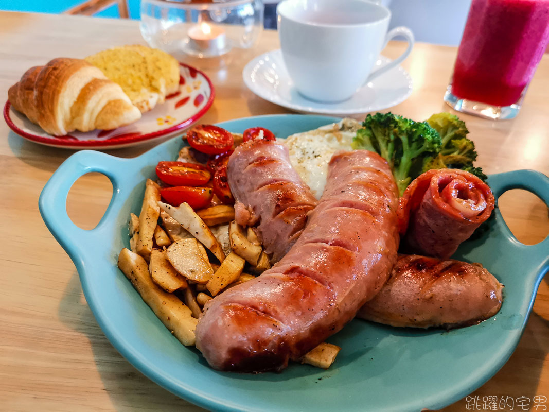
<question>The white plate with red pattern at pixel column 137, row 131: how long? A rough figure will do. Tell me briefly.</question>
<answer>I'd guess 16 centimetres.</answer>
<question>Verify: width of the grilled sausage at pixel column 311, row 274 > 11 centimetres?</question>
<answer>no</answer>
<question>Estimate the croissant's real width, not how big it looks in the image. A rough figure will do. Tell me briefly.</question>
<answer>Just about 6 centimetres.</answer>
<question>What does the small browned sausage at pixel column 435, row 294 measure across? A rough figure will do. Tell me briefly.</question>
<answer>Roughly 4 centimetres.</answer>
